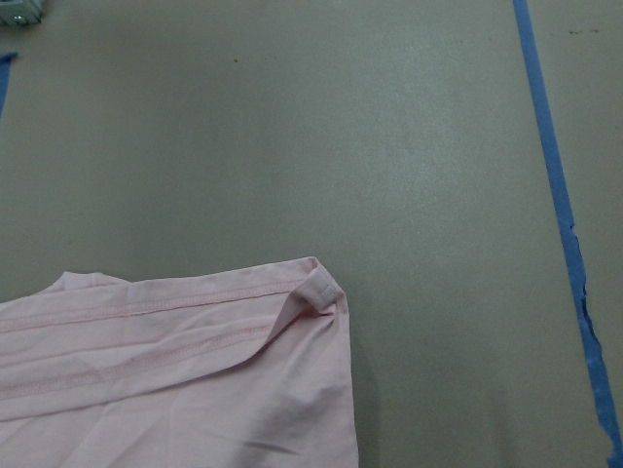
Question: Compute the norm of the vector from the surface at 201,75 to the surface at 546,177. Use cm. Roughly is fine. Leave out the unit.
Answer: 25

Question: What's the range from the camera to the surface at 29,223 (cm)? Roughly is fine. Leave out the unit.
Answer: 31

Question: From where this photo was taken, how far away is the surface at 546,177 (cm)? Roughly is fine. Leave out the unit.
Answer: 29

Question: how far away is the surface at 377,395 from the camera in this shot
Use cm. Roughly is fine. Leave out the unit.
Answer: 26

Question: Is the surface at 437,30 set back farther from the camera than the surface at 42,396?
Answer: Yep.

